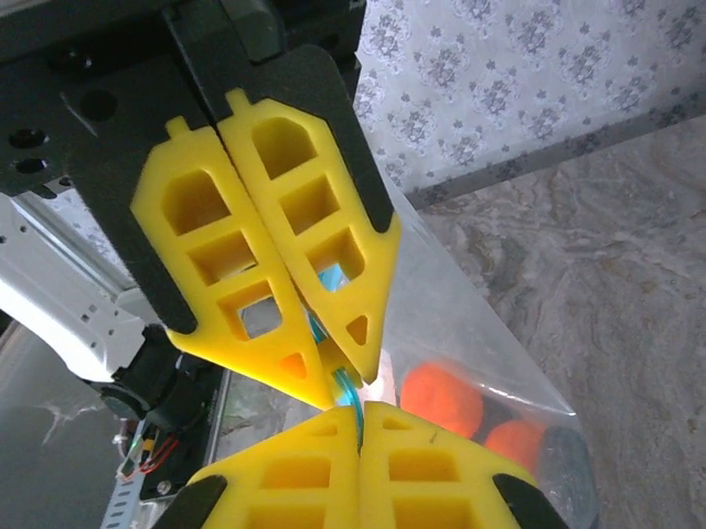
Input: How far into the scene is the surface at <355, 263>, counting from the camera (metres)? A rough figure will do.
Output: Approx. 0.09m
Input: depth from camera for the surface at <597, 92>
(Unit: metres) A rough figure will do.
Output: Approx. 0.58m
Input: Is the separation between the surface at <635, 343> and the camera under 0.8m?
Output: Yes
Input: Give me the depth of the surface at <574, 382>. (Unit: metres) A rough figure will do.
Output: Approx. 0.38m
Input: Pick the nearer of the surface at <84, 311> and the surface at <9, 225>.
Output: The surface at <9, 225>
